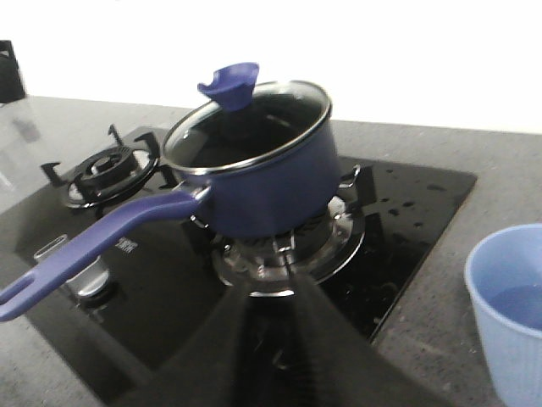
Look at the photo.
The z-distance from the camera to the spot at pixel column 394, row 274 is 38.3 centimetres.
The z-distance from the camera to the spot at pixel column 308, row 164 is 35.6 centimetres.
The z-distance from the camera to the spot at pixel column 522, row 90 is 47.7 centimetres.
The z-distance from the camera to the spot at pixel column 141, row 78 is 97.2 centimetres.
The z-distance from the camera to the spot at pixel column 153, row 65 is 90.9 centimetres.
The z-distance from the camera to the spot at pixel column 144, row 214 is 31.1 centimetres.
